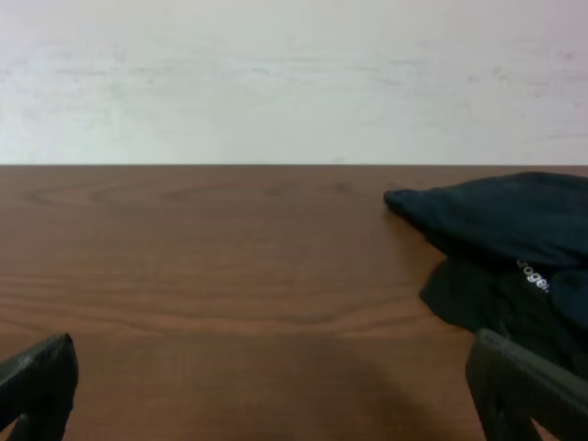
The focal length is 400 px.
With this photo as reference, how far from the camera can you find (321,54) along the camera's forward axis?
54.0 cm

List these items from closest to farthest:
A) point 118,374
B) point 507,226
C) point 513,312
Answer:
1. point 118,374
2. point 513,312
3. point 507,226

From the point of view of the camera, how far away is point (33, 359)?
0.076m

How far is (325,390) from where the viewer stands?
280 millimetres

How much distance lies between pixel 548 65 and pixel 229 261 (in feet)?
1.676

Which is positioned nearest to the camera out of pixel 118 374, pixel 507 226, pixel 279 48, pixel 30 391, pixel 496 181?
pixel 30 391

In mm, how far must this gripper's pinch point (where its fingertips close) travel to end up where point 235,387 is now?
204

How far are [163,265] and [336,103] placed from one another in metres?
0.339

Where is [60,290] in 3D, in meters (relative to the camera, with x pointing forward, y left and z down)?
(0.356, 0.218, 0.066)

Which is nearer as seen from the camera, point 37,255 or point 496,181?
point 37,255

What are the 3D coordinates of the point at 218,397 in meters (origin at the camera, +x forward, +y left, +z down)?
(0.270, 0.052, 0.122)

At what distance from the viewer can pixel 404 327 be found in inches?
13.17

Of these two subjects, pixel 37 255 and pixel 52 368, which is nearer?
pixel 52 368

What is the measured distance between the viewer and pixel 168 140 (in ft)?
1.919

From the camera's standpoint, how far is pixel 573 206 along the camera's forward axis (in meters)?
0.409

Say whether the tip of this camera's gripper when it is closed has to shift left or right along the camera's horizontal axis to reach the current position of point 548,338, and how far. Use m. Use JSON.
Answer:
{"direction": "right", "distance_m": 0.193}

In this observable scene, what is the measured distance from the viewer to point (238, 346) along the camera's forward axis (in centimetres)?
31.0

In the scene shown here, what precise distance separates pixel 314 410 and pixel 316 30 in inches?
18.04

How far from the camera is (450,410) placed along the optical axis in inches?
10.63

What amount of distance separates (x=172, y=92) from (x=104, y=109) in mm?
104

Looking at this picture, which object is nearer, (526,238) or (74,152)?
(526,238)

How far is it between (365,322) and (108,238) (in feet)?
0.957

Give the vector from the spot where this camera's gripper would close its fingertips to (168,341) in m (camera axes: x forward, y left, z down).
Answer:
(0.216, 0.094, 0.062)

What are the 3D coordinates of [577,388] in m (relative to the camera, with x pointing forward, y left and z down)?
(0.069, -0.047, 0.028)

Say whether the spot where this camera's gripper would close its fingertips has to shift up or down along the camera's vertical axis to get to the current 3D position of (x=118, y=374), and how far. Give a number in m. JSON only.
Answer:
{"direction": "down", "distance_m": 0.078}

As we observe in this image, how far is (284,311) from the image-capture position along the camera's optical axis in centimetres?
34.5

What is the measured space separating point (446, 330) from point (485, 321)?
0.031m
